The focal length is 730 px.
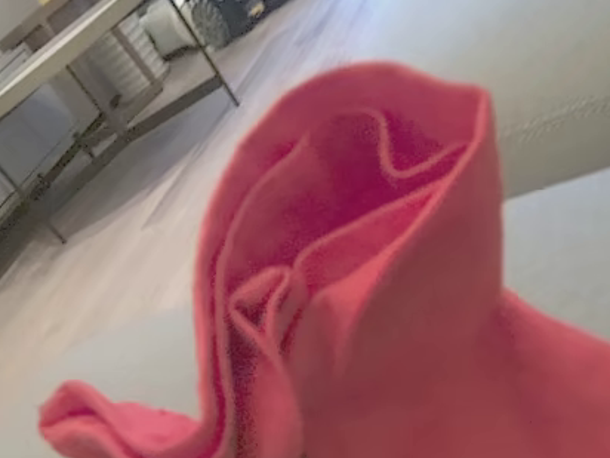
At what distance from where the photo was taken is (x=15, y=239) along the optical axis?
2759mm

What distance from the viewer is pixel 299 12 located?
3.013m

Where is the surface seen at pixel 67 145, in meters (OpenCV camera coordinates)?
(-0.923, -0.319, 2.911)

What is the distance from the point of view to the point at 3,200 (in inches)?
107.04

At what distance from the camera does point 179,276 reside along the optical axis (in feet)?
5.260

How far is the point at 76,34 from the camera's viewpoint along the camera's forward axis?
2.194 metres

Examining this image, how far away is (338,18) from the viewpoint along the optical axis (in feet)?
8.509

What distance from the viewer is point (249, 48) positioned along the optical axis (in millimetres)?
3008

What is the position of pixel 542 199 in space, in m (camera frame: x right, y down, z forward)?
(0.122, -0.013, 0.405)

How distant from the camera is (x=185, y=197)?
2.022 meters

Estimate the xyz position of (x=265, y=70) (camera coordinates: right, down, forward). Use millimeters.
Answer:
(-137, -511, 2613)

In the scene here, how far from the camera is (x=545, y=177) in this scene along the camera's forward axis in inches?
21.71
